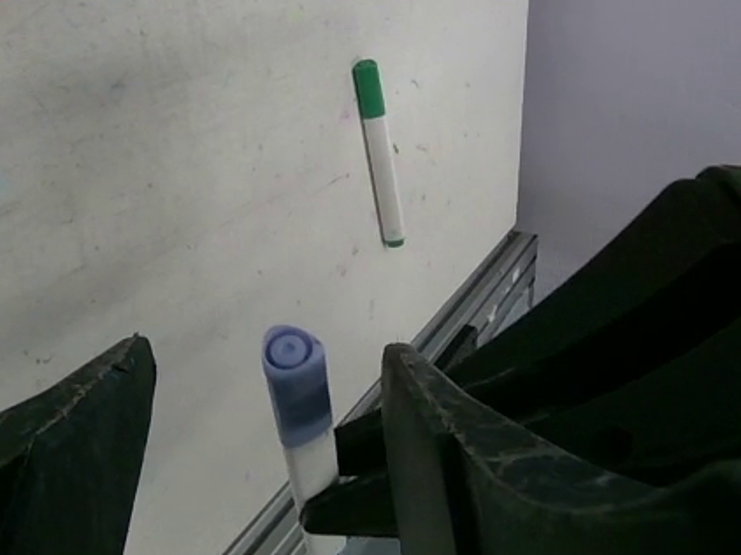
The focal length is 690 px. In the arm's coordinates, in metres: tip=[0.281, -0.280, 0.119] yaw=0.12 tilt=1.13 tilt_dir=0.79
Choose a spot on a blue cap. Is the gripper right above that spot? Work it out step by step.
Blue cap: at (292, 352)
Spot straight below the gripper: (264, 356)
Gap right in the image ≈ -0.005 m (as if seen from straight overhead; perspective puts the point's pixel right of the landing spot)
Gap up in the image ≈ 0.005 m
Image right, in the arm's axes = (cos(yaw), sin(yaw)) = (cos(0.12), sin(0.12)) = (0.993, 0.120)
Image up, in the arm's axes = (-sin(yaw), cos(yaw)) = (-0.120, 0.993)
Move = gap right × image right + gap up × image up = -0.005 × (0.993, 0.120) + 0.005 × (-0.120, 0.993) = (-0.006, 0.004) m
Target = tip + move = (0.281, -0.280) + (-0.006, 0.004) = (0.275, -0.276) m
Distance to move = √((-0.006)² + 0.004²) = 0.007 m
Lined up (within 0.02 m)? 0.007 < 0.02, so yes
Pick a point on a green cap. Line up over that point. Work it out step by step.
Green cap: at (366, 74)
Spot straight below the gripper: (264, 356)
Gap right in the image ≈ 0.235 m
Gap up in the image ≈ 0.057 m
Image right, in the arm's axes = (cos(yaw), sin(yaw)) = (cos(0.12), sin(0.12)) = (0.993, 0.120)
Image up, in the arm's axes = (-sin(yaw), cos(yaw)) = (-0.120, 0.993)
Move = gap right × image right + gap up × image up = 0.235 × (0.993, 0.120) + 0.057 × (-0.120, 0.993) = (0.227, 0.085) m
Target = tip + move = (0.281, -0.280) + (0.227, 0.085) = (0.508, -0.195) m
Distance to move = √(0.227² + 0.085²) = 0.242 m
Lined up before moving (within 0.02 m)? 0.242 ≥ 0.02, so no
